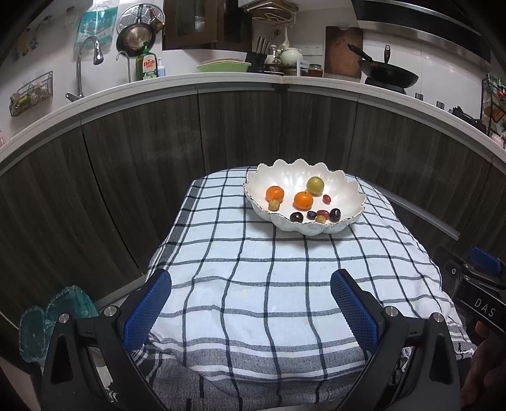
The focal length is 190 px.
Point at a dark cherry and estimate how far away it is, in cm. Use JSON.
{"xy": [334, 213], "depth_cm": 39.9}
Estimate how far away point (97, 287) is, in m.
0.574
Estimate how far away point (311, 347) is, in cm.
20.3
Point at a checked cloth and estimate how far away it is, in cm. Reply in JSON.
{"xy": [250, 330], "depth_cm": 22.8}
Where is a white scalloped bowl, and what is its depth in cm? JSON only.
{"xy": [292, 177], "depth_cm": 52.8}
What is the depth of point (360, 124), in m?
0.604
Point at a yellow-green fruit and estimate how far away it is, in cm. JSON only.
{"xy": [315, 184], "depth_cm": 47.4}
